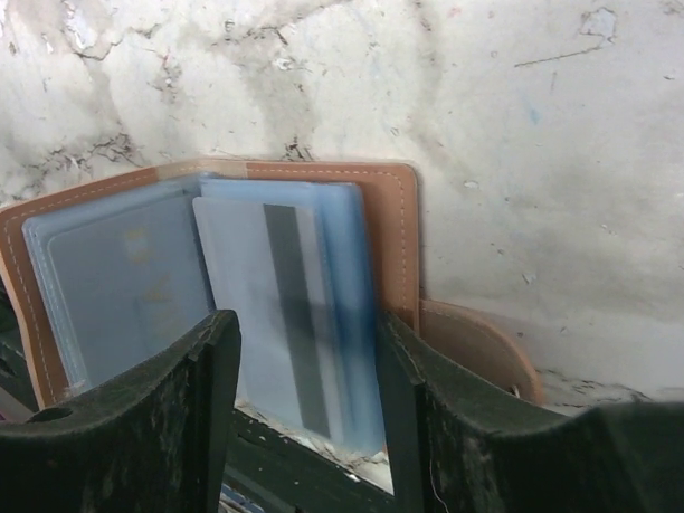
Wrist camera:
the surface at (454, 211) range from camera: 5.2 inches
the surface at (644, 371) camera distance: 4.8 inches
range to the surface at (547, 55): 4.3 inches
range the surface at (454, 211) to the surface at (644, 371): 2.4 inches
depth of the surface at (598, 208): 4.5 inches
